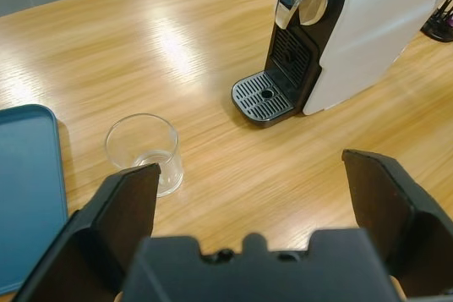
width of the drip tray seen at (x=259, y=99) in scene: 9 cm
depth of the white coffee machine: 25 cm
